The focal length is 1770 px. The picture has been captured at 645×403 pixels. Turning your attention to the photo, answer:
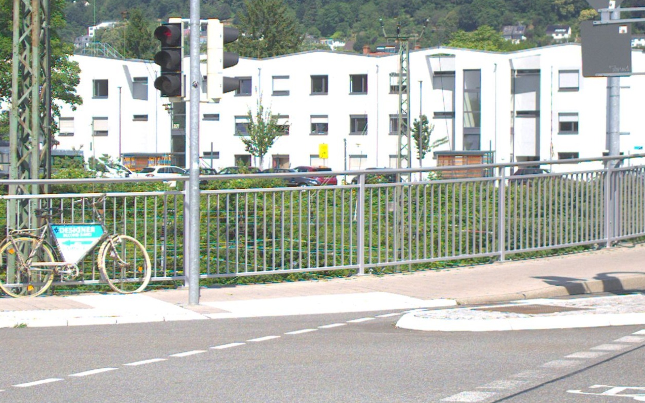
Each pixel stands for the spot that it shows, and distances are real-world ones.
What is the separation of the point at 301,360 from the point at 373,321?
3.66 metres

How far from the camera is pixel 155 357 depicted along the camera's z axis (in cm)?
1408

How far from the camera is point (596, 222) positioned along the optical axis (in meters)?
24.9

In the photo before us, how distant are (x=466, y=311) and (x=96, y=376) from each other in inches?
213

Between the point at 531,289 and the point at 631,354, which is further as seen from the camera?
the point at 531,289

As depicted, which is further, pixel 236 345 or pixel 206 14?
pixel 206 14

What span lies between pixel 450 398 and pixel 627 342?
13.5 feet

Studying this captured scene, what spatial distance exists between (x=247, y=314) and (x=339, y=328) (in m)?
2.11

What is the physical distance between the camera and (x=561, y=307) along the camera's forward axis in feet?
58.5

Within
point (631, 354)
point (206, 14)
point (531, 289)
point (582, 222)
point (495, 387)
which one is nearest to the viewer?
point (495, 387)

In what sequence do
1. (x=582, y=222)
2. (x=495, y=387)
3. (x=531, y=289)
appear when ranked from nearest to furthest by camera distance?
1. (x=495, y=387)
2. (x=531, y=289)
3. (x=582, y=222)

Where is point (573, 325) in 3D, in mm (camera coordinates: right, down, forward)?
(2282, 1116, 16238)

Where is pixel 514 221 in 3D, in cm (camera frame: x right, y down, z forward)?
(253, 27, 2353)

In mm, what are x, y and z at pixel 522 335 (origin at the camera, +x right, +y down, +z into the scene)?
(1771, 1176, 15771)

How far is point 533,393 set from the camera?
460 inches

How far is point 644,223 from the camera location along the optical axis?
84.8 ft

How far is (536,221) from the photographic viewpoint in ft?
78.3

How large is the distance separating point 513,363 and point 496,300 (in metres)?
6.49

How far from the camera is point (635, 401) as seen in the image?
1122 cm

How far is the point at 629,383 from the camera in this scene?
1213 cm

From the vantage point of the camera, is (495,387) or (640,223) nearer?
(495,387)

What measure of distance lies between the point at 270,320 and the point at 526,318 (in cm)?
282

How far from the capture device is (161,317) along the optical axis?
17.9m
